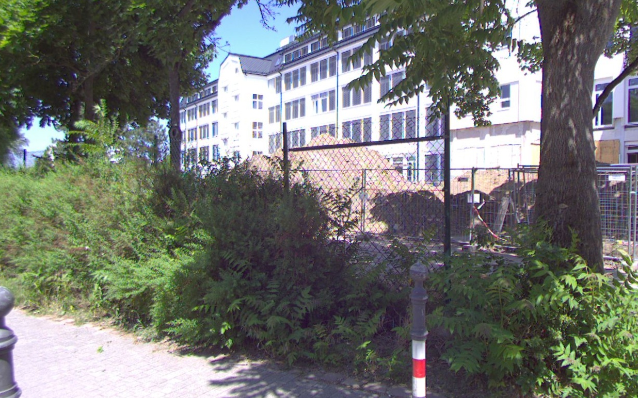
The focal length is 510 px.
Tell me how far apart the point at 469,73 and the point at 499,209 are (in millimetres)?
10556

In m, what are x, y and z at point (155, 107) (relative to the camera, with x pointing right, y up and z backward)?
(-5.91, 3.18, -18.28)

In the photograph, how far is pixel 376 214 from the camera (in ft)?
54.9

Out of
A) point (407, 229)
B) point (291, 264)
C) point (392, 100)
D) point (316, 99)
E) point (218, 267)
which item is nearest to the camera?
point (392, 100)

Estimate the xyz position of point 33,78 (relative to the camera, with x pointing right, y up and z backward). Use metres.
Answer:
(-6.63, 2.70, -11.80)

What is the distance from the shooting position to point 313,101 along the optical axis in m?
63.3

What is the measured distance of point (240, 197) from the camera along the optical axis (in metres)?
5.50

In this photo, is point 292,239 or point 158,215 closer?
point 292,239

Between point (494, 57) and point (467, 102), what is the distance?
1312 centimetres

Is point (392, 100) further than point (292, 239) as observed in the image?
No

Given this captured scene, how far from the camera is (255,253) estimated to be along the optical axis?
15.8ft

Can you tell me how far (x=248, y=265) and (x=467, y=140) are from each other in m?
36.3

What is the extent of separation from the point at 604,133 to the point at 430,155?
51.7 ft

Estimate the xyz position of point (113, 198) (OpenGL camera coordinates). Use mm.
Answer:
(-2373, 5, -5867)

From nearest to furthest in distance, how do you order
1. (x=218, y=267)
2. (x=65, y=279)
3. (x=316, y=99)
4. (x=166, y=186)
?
(x=218, y=267), (x=166, y=186), (x=65, y=279), (x=316, y=99)

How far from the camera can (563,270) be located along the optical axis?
12.4 feet

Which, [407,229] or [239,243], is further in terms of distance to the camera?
[407,229]

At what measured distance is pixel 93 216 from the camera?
5.80 meters

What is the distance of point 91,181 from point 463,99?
1221cm

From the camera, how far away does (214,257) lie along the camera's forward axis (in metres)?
4.93

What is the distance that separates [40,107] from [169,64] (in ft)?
19.5

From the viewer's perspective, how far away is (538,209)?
4241 millimetres

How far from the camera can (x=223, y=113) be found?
77.0 m
